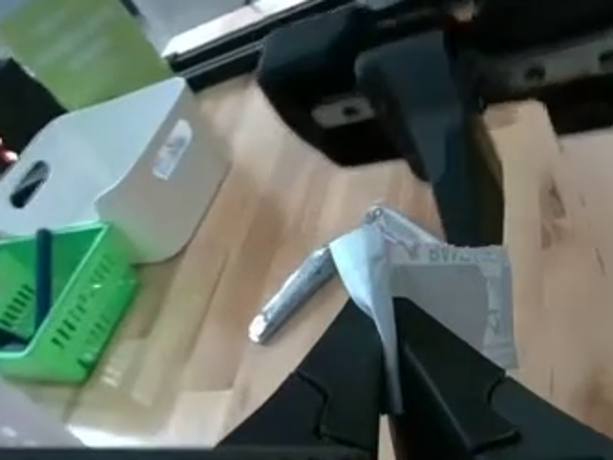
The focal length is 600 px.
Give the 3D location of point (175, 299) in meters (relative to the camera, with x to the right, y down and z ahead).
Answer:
(-0.094, 0.050, 0.436)

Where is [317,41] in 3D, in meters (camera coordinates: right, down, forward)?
(0.003, -0.057, 0.181)

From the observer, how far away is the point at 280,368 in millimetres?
339

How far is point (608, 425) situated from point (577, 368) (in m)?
0.028

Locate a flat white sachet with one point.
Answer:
(440, 289)

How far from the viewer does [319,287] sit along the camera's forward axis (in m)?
0.367

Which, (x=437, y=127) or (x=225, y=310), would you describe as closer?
(x=437, y=127)

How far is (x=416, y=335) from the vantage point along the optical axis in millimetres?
88

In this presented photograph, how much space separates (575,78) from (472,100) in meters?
0.032

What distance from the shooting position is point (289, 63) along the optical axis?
0.604 feet

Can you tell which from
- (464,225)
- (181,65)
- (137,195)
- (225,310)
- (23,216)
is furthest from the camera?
(181,65)

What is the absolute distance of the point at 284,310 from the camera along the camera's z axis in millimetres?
361

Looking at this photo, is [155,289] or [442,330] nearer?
[442,330]

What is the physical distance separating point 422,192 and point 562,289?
12.1 cm

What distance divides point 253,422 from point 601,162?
1.024ft

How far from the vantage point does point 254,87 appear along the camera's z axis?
617 millimetres

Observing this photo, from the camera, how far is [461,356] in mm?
79

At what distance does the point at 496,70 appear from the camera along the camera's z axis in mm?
174
